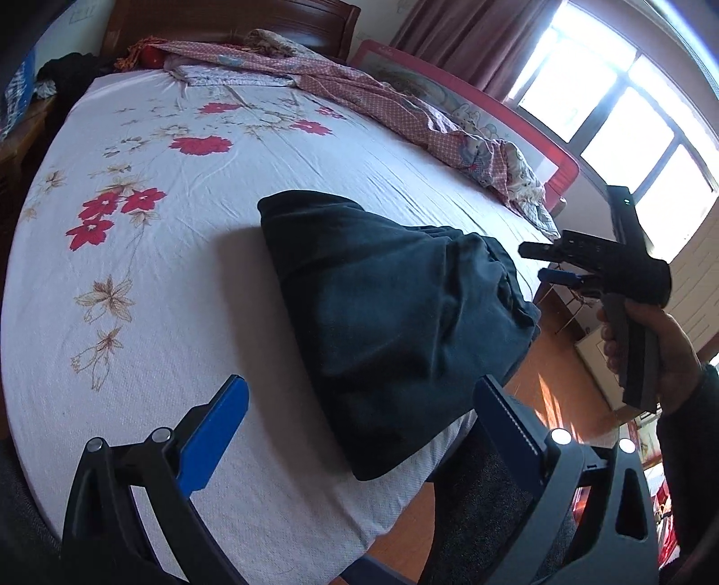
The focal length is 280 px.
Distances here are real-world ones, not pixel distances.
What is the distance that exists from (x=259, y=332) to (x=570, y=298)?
2.604 m

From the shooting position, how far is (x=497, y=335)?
11.52 inches

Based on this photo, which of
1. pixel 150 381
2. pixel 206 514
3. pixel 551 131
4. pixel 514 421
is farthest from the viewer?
pixel 551 131

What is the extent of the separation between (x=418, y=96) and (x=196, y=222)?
6.167 ft

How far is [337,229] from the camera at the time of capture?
266 millimetres

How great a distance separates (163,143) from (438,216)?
54.5 cm

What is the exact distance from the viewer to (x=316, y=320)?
0.218m

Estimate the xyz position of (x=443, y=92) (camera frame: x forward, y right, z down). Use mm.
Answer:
(1358, 550, -1359)

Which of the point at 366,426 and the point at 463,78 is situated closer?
the point at 366,426

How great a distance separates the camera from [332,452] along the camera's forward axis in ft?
0.612

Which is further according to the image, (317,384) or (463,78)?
(463,78)

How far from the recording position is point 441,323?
267 mm

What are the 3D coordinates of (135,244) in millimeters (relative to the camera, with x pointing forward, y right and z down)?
(206, -225, -58)

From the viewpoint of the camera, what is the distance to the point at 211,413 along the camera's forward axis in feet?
0.250

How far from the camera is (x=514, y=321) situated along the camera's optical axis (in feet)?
1.065

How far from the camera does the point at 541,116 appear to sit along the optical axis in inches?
60.09

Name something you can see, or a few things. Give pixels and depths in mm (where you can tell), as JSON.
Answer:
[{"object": "wooden headboard", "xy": [215, 22]}, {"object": "bed", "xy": [179, 251], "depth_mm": 228}, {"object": "dark navy pants", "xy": [396, 315], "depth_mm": 252}, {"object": "pink patterned quilt", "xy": [404, 107], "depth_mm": 869}]

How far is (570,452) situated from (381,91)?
125.6 centimetres
